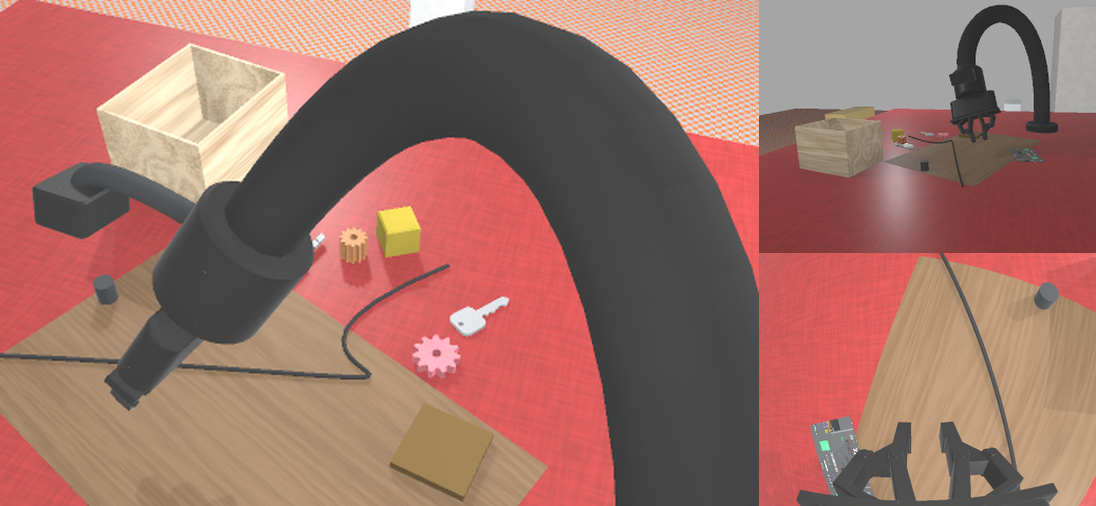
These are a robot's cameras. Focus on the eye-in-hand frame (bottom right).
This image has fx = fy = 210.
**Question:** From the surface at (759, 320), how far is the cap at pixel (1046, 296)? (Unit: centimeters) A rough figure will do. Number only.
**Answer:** 33

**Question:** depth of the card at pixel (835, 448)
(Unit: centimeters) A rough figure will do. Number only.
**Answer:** 18

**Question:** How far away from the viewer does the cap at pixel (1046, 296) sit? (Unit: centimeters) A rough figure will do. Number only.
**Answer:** 13

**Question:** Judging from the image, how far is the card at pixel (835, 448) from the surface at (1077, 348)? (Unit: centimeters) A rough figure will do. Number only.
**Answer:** 23

